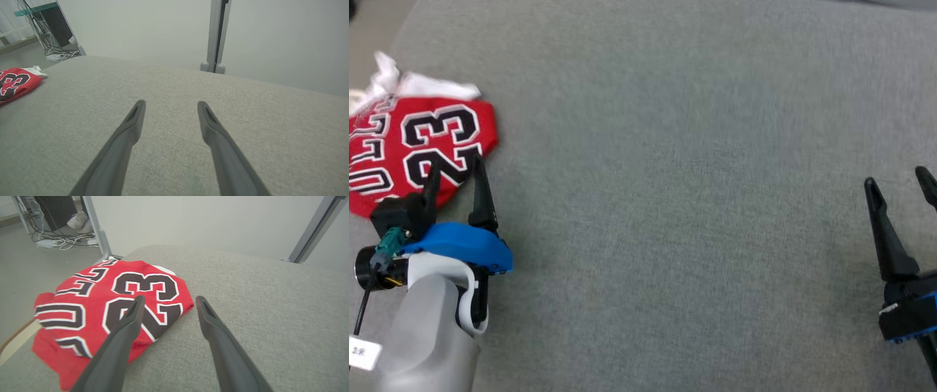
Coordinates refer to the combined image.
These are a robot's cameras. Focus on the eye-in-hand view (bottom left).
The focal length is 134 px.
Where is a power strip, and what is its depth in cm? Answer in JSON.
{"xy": [54, 241], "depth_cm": 115.1}
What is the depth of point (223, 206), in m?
0.51
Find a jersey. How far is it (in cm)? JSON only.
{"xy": [82, 304], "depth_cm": 12.7}
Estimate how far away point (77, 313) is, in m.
0.12
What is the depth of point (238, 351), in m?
0.06
